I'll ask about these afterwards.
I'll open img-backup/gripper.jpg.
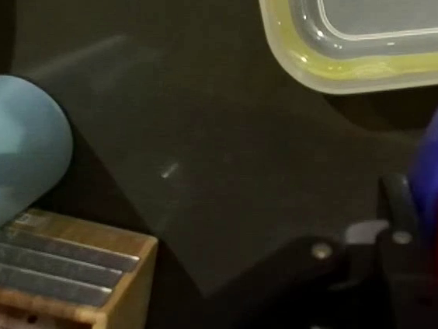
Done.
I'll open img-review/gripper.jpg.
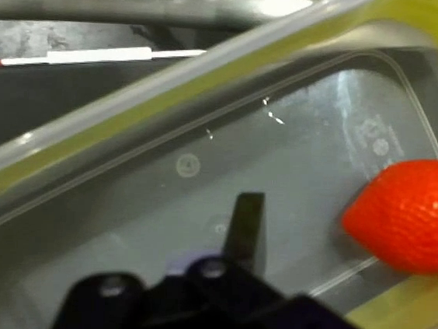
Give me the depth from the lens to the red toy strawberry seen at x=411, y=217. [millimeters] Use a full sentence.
Seen from the camera, the red toy strawberry seen at x=411, y=217 lies at a depth of 189 mm.
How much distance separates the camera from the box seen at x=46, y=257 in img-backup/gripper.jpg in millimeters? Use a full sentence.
The box seen at x=46, y=257 in img-backup/gripper.jpg has a depth from the camera of 315 mm.
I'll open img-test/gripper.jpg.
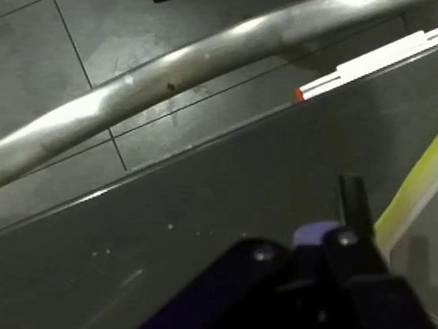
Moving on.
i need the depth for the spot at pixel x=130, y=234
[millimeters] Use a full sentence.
In camera coordinates, the spot at pixel x=130, y=234 has a depth of 245 mm.
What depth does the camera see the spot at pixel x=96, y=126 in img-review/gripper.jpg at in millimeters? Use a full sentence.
Measured from the camera, the spot at pixel x=96, y=126 in img-review/gripper.jpg is 185 mm away.
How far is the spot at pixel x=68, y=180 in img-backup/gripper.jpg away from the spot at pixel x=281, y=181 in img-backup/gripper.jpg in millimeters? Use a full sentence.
The segment joining the spot at pixel x=68, y=180 in img-backup/gripper.jpg and the spot at pixel x=281, y=181 in img-backup/gripper.jpg has a length of 127 mm.
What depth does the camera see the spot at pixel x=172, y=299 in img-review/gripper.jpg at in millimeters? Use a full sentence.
The depth of the spot at pixel x=172, y=299 in img-review/gripper.jpg is 116 mm.
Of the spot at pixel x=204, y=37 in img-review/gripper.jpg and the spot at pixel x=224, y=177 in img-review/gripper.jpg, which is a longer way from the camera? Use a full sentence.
Comparing the spot at pixel x=224, y=177 in img-review/gripper.jpg and the spot at pixel x=204, y=37 in img-review/gripper.jpg, the more distant object is the spot at pixel x=204, y=37 in img-review/gripper.jpg.
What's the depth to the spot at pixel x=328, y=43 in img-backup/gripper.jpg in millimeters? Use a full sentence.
Judging by eye, the spot at pixel x=328, y=43 in img-backup/gripper.jpg is 300 mm from the camera.
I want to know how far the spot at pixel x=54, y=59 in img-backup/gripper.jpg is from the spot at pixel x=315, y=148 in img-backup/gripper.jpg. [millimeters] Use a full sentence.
The distance from the spot at pixel x=54, y=59 in img-backup/gripper.jpg to the spot at pixel x=315, y=148 in img-backup/gripper.jpg is 155 mm.
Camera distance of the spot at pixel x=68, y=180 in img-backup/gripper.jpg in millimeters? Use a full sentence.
The spot at pixel x=68, y=180 in img-backup/gripper.jpg is at a depth of 361 mm.
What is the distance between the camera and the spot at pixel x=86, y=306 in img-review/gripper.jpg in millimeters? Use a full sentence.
Along the camera's viewing axis, the spot at pixel x=86, y=306 in img-review/gripper.jpg is 107 mm out.
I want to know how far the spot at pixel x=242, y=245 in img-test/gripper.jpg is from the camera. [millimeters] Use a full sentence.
The camera is separated from the spot at pixel x=242, y=245 in img-test/gripper.jpg by 121 mm.
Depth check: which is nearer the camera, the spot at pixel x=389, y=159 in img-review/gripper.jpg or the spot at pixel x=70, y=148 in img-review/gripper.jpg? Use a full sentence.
Out of the spot at pixel x=389, y=159 in img-review/gripper.jpg and the spot at pixel x=70, y=148 in img-review/gripper.jpg, closest to the camera is the spot at pixel x=70, y=148 in img-review/gripper.jpg.
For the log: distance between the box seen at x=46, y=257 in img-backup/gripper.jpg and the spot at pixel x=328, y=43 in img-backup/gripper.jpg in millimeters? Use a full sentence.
The direct distance between the box seen at x=46, y=257 in img-backup/gripper.jpg and the spot at pixel x=328, y=43 in img-backup/gripper.jpg works out to 184 mm.
